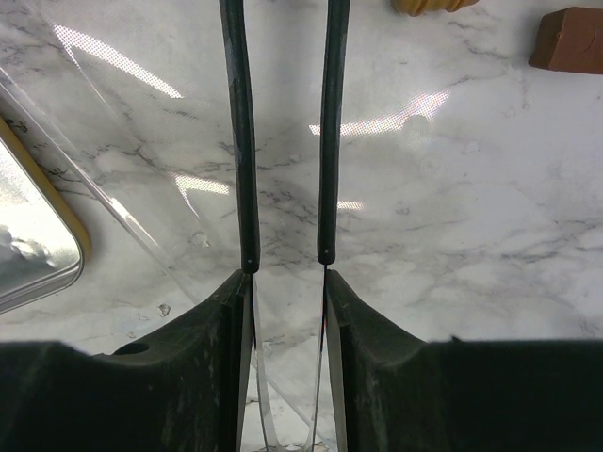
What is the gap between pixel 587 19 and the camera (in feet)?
0.430

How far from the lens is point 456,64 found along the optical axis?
150mm

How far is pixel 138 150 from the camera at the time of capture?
0.155 meters

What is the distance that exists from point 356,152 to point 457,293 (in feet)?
0.324

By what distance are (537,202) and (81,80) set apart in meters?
0.209

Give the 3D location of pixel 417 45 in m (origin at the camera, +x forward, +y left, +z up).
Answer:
(0.146, -0.045, 0.073)

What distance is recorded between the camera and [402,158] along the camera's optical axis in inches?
6.50

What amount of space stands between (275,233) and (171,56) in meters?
0.085

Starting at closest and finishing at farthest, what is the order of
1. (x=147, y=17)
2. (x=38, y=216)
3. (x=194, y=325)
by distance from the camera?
(x=194, y=325) → (x=147, y=17) → (x=38, y=216)

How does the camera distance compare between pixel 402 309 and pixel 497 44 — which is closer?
pixel 497 44

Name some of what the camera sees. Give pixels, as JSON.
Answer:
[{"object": "clear plastic sheet", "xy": [122, 160]}]

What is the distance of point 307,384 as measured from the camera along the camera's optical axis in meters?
0.220

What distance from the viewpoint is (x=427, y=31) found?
5.65 inches

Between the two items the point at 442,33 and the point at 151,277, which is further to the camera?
the point at 151,277

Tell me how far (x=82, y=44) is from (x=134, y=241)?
83 mm

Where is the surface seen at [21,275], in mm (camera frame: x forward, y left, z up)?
(174, 135, -22)

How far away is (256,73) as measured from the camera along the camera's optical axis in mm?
146

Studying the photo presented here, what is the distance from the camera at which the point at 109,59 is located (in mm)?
140
